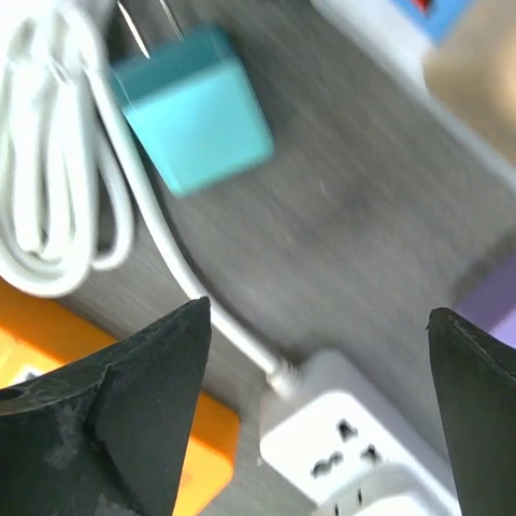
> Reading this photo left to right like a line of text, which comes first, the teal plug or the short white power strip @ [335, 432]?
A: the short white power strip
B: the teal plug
B
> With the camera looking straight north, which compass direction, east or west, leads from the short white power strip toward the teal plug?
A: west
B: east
A
